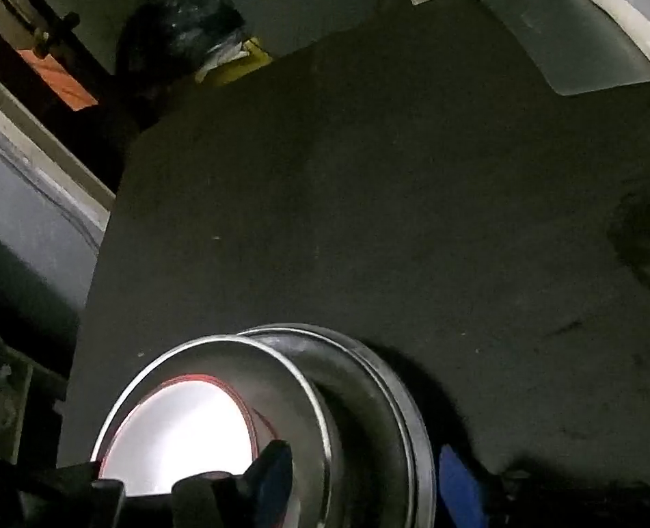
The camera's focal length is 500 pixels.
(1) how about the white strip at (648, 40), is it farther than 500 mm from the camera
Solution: no
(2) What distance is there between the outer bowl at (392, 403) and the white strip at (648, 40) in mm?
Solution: 287 mm
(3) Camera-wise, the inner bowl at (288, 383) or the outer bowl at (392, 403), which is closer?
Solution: the inner bowl
